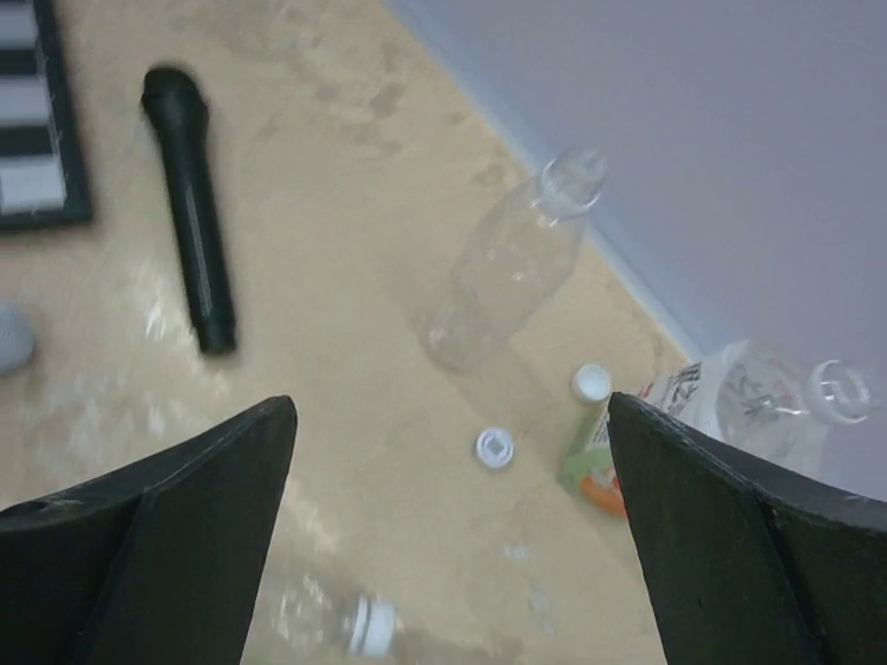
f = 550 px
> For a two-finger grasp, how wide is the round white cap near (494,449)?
The round white cap near (494,449) is approximately 3 centimetres in width.
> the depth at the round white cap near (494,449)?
Measured from the camera, the round white cap near (494,449) is 41 centimetres away.
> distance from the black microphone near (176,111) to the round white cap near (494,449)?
The distance from the black microphone near (176,111) to the round white cap near (494,449) is 35 centimetres.
